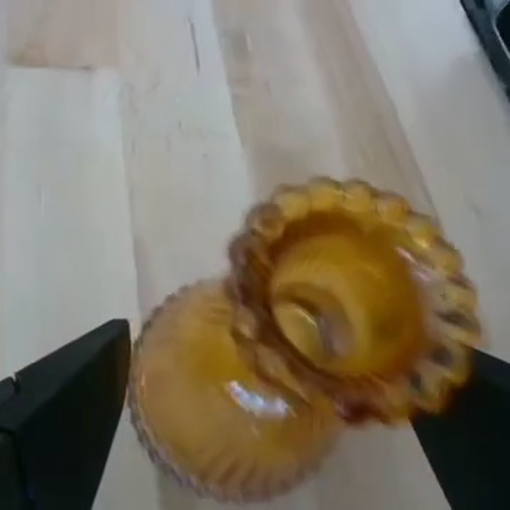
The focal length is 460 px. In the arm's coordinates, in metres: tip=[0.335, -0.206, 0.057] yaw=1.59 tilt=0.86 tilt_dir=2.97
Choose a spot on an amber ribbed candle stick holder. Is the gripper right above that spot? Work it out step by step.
Amber ribbed candle stick holder: pixel (332, 326)
Where the gripper would land: (262, 339)
Offset right in the picture ≈ 0.000 m
Offset up in the picture ≈ -0.010 m (measured in the arm's xy plane; from this camera angle, the point appears above the landing spot)
Picture right, in the arm's axes = (cos(yaw), sin(yaw)) = (cos(1.59), sin(1.59)) = (-0.019, 1.000)
Picture up, in the arm's axes = (-sin(yaw), cos(yaw)) = (-1.000, -0.019)
Move = offset right × picture right + offset up × picture up = 0.000 × (-0.019, 1.000) + (-0.010) × (-1.000, -0.019) = (0.010, 0.000) m
Target = tip + move = (0.335, -0.206) + (0.010, 0.000) = (0.345, -0.206) m
Length of the move = √(0.010² + 0.000²) = 0.010 m
Lined up (within 0.02 m)? 0.010 < 0.02, so yes
